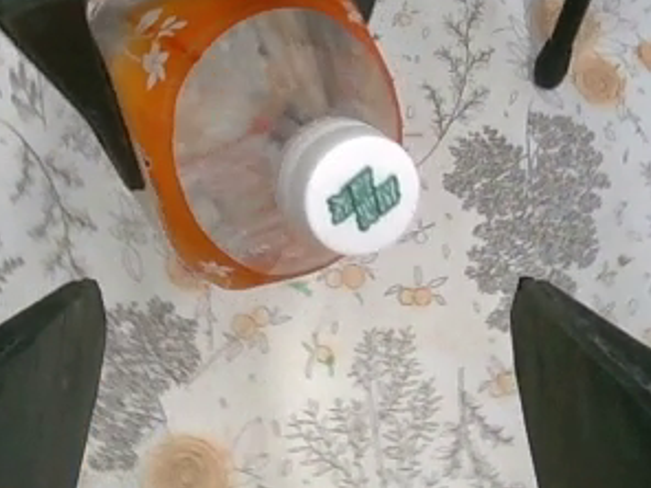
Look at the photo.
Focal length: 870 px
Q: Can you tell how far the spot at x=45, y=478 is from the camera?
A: Roughly 11.9 centimetres from the viewpoint.
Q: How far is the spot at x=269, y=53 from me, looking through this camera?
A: Estimated at 22.9 centimetres.
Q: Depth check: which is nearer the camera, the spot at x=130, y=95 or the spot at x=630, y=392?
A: The spot at x=630, y=392 is nearer.
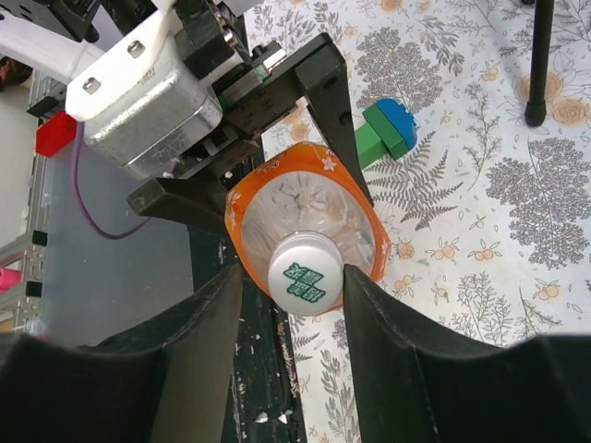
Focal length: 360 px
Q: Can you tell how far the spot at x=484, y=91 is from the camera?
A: Roughly 40.5 centimetres from the viewpoint.
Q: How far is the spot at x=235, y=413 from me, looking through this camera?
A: Estimated at 43.7 centimetres.
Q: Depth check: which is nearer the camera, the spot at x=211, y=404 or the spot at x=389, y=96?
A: The spot at x=211, y=404 is nearer.
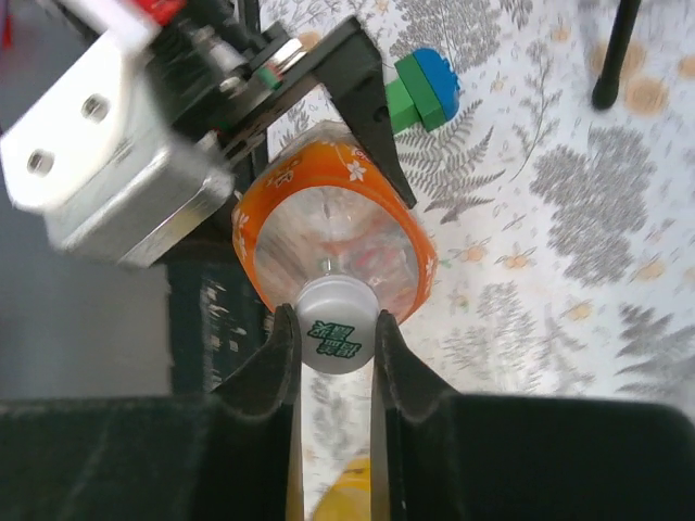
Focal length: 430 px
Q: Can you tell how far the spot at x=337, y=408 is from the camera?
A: Roughly 38.8 centimetres from the viewpoint.
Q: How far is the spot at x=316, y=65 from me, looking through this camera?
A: Estimated at 13.8 centimetres.
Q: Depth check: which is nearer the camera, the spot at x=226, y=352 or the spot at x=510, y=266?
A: The spot at x=510, y=266 is nearer.
